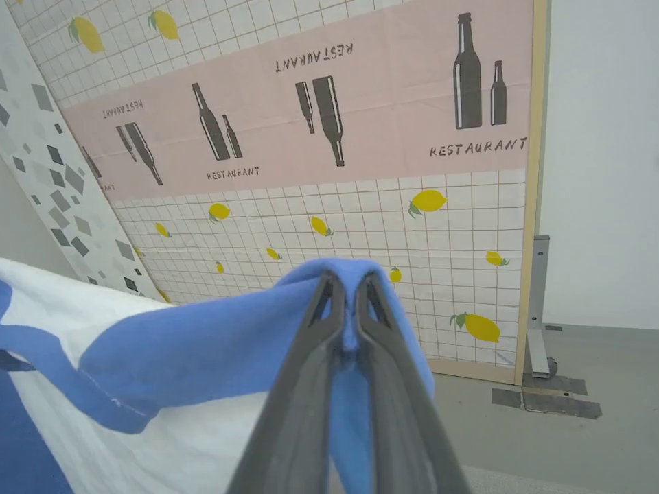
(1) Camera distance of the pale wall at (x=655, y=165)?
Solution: The depth is 67.5 centimetres.
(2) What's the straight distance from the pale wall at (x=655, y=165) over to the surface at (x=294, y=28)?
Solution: roughly 79.6 centimetres
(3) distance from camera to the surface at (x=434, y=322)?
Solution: Roughly 87.9 centimetres.
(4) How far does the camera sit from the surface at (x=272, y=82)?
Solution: It's 72.1 centimetres away.
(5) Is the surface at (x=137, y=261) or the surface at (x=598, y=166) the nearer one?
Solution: The surface at (x=598, y=166) is nearer.
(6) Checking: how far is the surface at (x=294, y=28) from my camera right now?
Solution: Somewhere near 64.5 centimetres.
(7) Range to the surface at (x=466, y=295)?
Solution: 79.9 centimetres or so.
